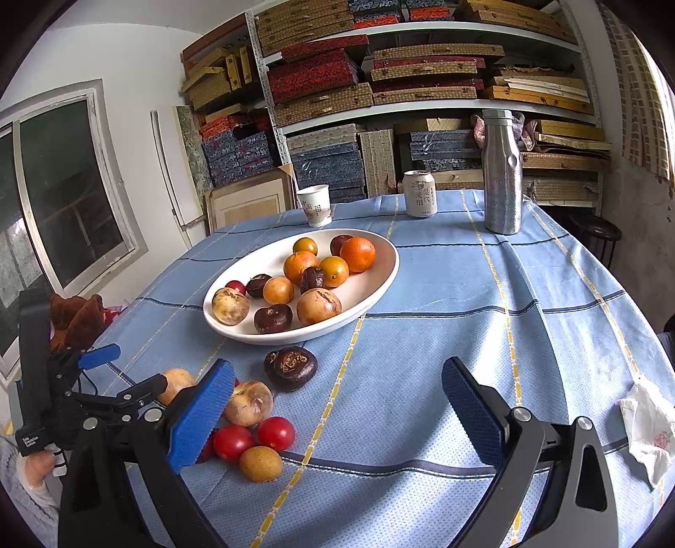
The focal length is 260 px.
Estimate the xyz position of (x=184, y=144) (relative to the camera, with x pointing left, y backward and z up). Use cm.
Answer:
(101.2, -128.8, 93.7)

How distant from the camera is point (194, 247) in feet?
2.112

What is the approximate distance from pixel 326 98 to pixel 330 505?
1452 mm

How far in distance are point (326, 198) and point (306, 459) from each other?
0.500 meters

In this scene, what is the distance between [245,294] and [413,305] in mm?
218

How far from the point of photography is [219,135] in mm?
1374

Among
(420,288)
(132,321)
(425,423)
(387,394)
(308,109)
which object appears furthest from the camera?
(308,109)

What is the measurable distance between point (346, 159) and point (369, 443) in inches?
54.33

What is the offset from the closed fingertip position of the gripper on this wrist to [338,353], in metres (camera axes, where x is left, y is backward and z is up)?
(0.002, -0.111, -0.026)

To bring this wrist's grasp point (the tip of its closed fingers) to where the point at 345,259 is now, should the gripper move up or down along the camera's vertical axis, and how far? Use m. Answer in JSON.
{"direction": "up", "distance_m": 0.071}

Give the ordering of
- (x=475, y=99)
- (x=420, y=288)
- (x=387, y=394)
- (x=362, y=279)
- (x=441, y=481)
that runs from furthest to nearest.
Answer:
(x=475, y=99)
(x=362, y=279)
(x=420, y=288)
(x=387, y=394)
(x=441, y=481)

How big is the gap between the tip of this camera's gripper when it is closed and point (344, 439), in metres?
0.081

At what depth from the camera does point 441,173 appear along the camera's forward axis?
1161mm

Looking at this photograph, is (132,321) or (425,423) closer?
(425,423)

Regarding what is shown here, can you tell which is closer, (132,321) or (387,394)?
(387,394)

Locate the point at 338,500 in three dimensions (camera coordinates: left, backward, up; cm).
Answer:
(0.0, -12.3, -13.4)

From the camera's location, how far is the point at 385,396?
190mm

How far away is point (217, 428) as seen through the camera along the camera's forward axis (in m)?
0.185

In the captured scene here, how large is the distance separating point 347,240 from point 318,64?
3.850 ft

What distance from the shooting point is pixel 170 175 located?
4.094ft

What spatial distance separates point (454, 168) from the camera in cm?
113.5

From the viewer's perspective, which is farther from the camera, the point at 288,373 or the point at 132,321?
the point at 132,321

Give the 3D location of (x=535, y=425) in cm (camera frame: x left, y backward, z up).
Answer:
(-6.1, -5.5, -4.3)

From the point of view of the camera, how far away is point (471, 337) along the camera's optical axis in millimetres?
215

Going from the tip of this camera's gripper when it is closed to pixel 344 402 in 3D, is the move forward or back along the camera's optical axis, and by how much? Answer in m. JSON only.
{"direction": "forward", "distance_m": 0.064}

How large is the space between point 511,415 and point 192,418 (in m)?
0.106

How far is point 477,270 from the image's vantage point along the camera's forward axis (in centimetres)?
30.1
